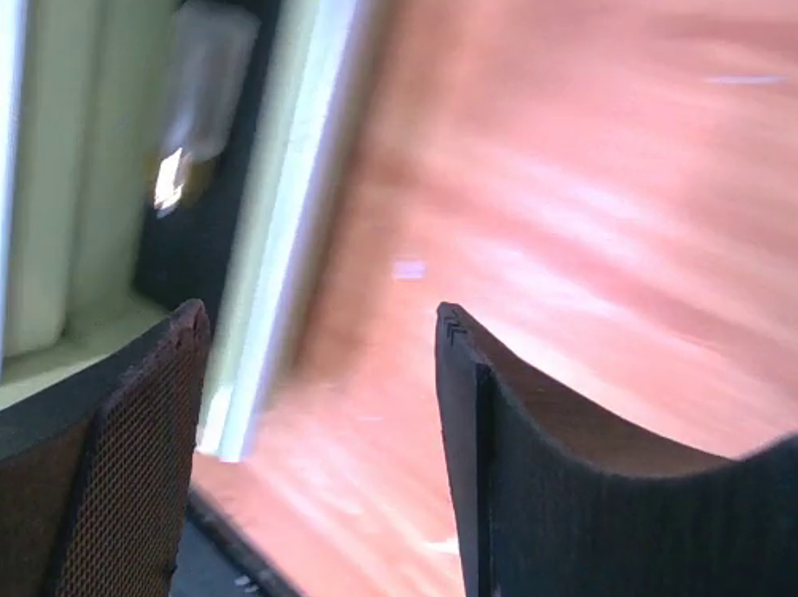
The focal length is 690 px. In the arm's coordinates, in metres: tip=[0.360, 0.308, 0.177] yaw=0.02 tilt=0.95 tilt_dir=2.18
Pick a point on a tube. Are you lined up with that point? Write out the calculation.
Tube: at (197, 91)
Going straight down, the gripper lands at: (581, 238)
Offset right in the picture ≈ -0.202 m
Offset up in the picture ≈ 0.065 m
Picture right, in the arm's axes = (cos(yaw), sin(yaw)) = (cos(0.02), sin(0.02)) = (1.000, 0.020)
Picture up, in the arm's axes = (-sin(yaw), cos(yaw)) = (-0.020, 1.000)
Move = offset right × picture right + offset up × picture up = -0.202 × (1.000, 0.020) + 0.065 × (-0.020, 1.000) = (-0.203, 0.061) m
Goal = tip + move = (0.360, 0.308) + (-0.203, 0.061) = (0.157, 0.369) m
Distance to move = √((-0.203)² + 0.061²) = 0.212 m
Lined up (within 0.02 m)? 0.212 ≥ 0.02, so no
